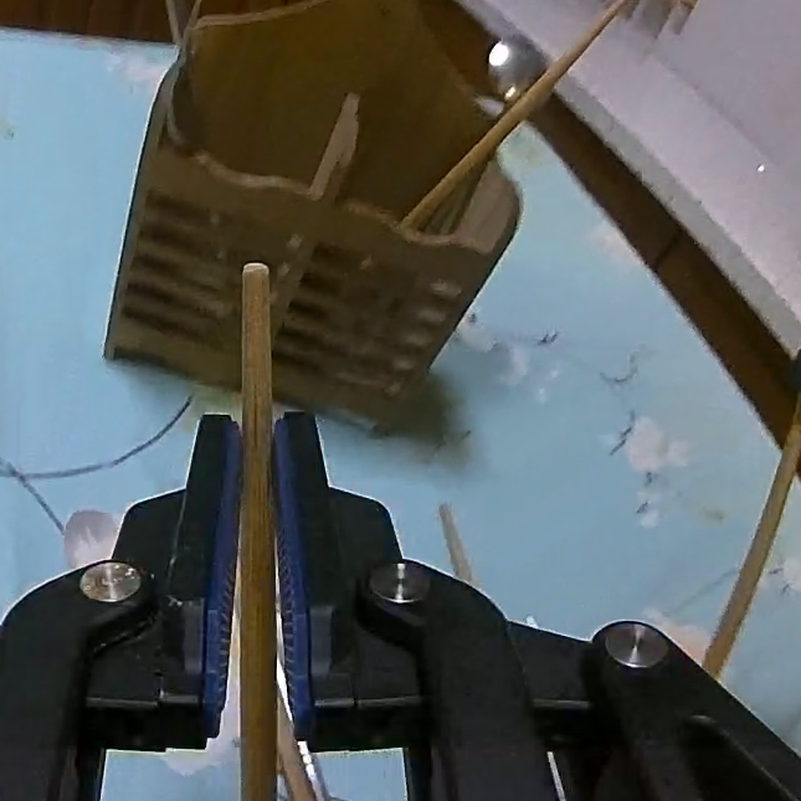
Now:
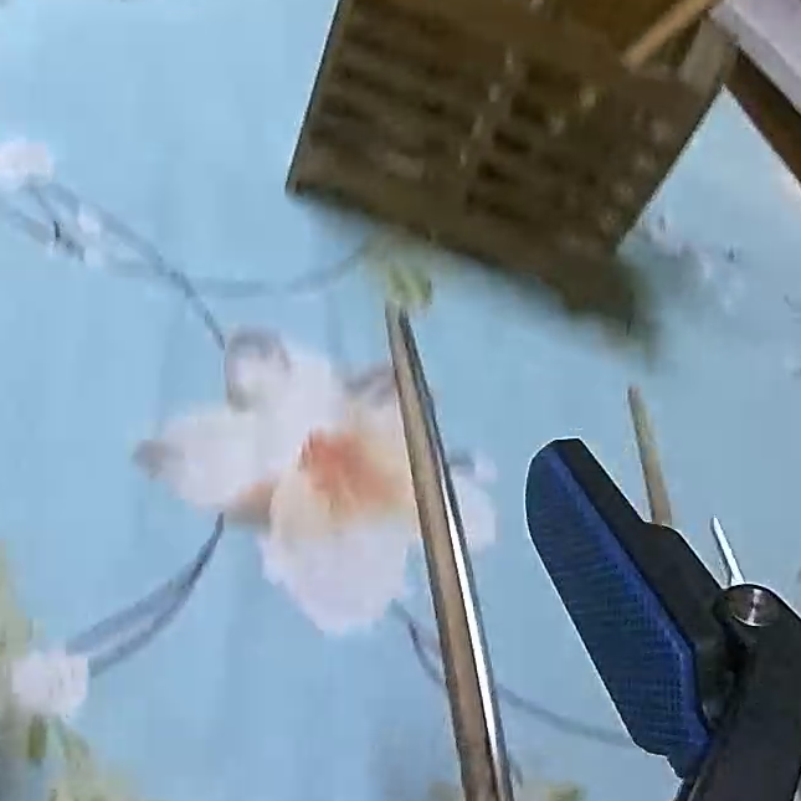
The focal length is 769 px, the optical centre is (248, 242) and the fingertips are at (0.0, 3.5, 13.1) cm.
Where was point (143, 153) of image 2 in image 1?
out of view
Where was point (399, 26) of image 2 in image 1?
[190, 222]
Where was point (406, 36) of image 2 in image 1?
[198, 230]
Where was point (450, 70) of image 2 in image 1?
[241, 254]
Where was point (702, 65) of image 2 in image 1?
[487, 221]
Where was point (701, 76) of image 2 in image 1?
[486, 232]
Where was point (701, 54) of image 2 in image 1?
[485, 207]
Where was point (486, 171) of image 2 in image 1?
[286, 334]
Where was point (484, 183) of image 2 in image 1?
[286, 342]
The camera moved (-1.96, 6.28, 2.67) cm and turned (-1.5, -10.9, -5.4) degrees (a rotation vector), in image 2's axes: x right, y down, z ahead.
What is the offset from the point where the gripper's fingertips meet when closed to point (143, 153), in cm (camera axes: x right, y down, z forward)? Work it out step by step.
In image 1: out of view, so can't triangulate
Estimated depth: about 32.1 cm
Right of the camera = (x - centre x) * depth / focal length = (143 - 248) * 32.1 / 769 = -4.4 cm
Down from the camera = (y - centre y) * depth / focal length = (153 - 242) * 32.1 / 769 = -3.7 cm
Offset = (right, down, depth) - fingertips = (-4.4, -3.7, 32.1) - (0.0, 3.5, 13.1) = (-4.4, -7.2, 19.0) cm
Would the fingertips close on that exact spot? no
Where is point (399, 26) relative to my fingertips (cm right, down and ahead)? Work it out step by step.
In image 1: (190, 222)
Lens distortion: small
With the camera's turn undone = (190, 222) rotated by (1.5, 10.9, 5.4) degrees = (340, 203)
Disparity in y = 203 - 26 = 177 px
Pixels from centre = 203 - 242 = -39 px
Depth = (focal length * move down - pixels from centre * move ahead) / disparity = (769 * 6.28 - (-39) * 2.67) / 177 = (4829.32 - (-104.13)) / 177 = 4933.45 / 177 = 27.9 cm
Right of the camera: about 5.7 cm
Down from the camera: about -8.1 cm
Offset = (right, down, depth) - fingertips = (5.7, -8.1, 27.9) - (0.0, 3.5, 13.1) = (5.7, -11.6, 14.8) cm
Would the fingertips close on that exact spot? no
